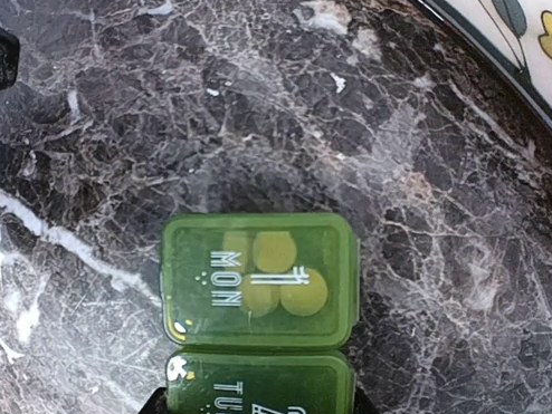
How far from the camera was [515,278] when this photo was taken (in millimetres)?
97

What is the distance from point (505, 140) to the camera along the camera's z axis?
0.326 ft

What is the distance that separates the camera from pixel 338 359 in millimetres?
74

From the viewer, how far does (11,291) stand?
0.103m

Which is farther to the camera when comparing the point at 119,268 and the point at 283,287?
the point at 119,268

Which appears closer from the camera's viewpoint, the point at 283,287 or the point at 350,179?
the point at 283,287

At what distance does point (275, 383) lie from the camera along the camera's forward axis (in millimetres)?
74

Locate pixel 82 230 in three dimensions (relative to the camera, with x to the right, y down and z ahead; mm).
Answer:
(-57, 7, 103)

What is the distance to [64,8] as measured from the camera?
109 mm

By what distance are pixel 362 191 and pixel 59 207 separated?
89 millimetres

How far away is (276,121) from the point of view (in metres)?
0.103

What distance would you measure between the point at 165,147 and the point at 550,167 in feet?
0.382

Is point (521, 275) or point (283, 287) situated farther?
point (521, 275)

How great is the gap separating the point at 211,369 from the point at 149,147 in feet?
0.207

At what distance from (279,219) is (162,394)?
1.99 inches

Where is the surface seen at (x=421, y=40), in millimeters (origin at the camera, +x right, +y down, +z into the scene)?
(44, -50, 102)

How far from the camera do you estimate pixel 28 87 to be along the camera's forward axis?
4.23 inches

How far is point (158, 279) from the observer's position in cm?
10.1

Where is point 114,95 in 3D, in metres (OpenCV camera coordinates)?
(-0.048, -0.034, 0.105)

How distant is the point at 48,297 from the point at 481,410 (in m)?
0.138

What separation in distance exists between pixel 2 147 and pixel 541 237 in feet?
0.578
